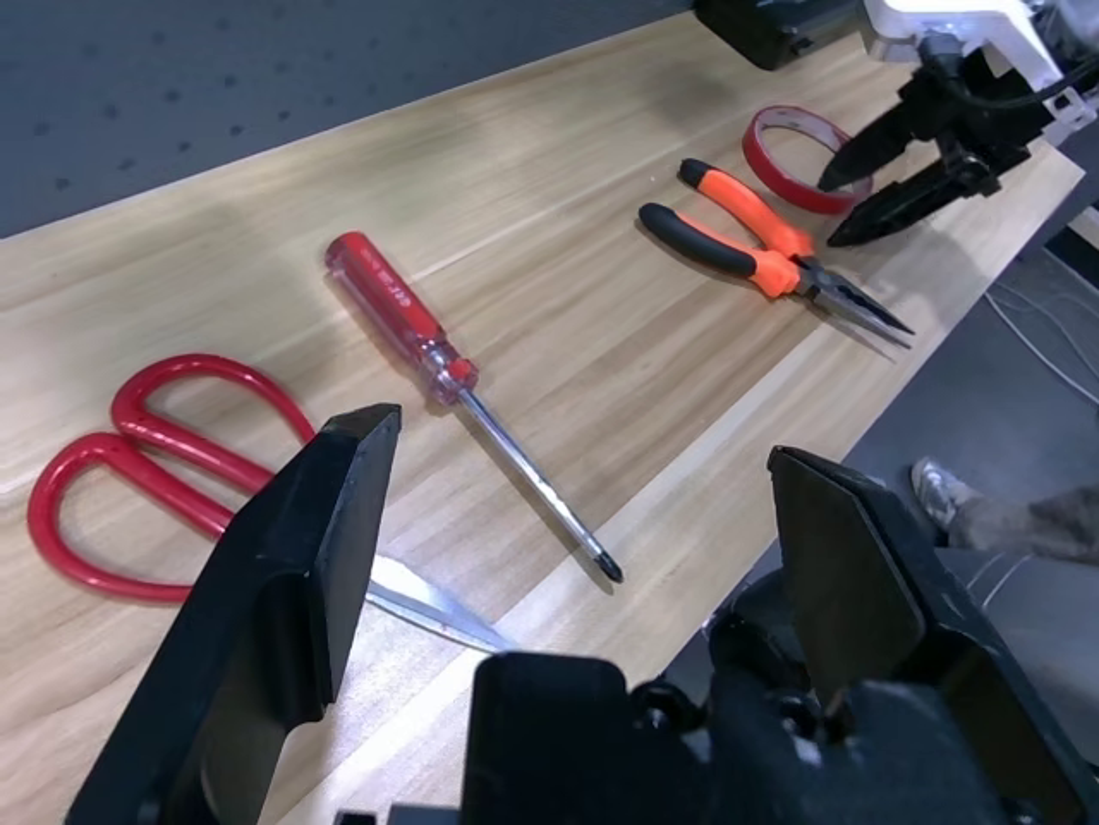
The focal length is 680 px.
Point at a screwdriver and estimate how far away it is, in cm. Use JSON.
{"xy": [361, 270], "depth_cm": 28.4}
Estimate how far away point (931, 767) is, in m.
0.06
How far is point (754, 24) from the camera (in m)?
0.46
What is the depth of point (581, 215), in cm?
36.5
